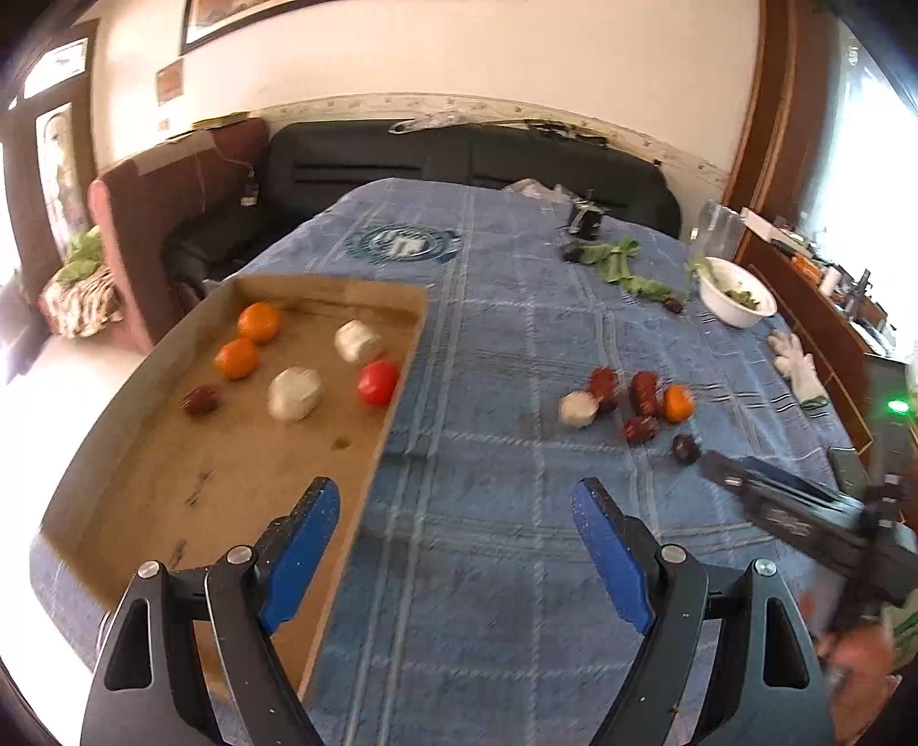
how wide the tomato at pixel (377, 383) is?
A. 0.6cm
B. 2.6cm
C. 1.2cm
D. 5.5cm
B. 2.6cm
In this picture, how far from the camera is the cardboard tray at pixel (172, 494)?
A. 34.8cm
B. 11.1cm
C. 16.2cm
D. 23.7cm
C. 16.2cm
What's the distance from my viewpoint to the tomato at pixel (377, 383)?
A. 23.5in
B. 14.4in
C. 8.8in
C. 8.8in
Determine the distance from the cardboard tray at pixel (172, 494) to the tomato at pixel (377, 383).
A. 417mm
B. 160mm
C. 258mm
B. 160mm
